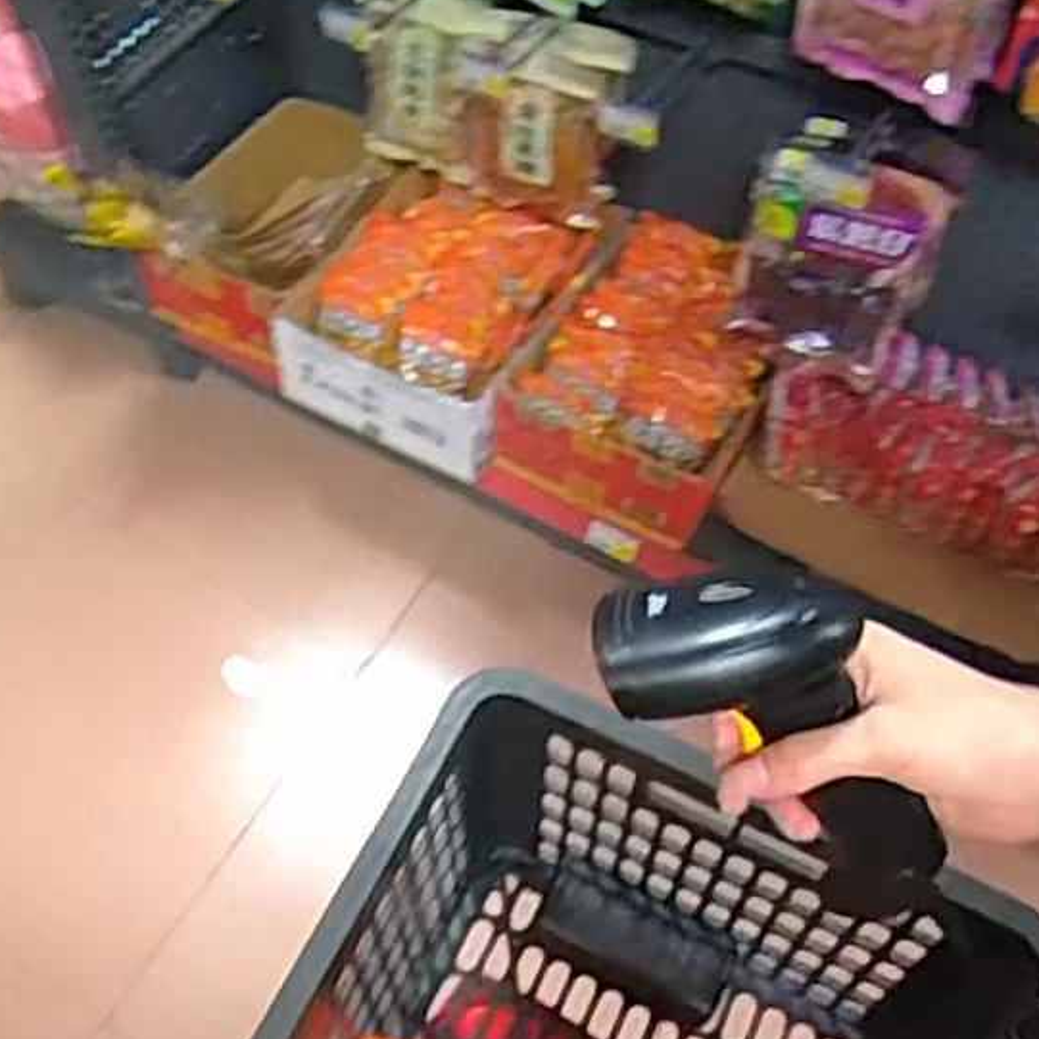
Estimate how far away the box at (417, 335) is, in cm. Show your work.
Edges: (486, 199), (359, 437)
True span ≈ 34.2 cm
Span in the image = √((486 − 359)² + (437 − 199)²) = 270 px
Focal length ≈ 1170 px
Depth = focal length × true span / span in the image = 1170 × 34.2 / 270 = 148.2 cm
